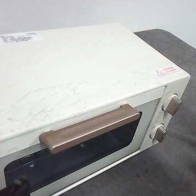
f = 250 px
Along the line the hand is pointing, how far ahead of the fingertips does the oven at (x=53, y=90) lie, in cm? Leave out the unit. 21.3
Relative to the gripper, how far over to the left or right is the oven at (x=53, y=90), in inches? left: 3.6
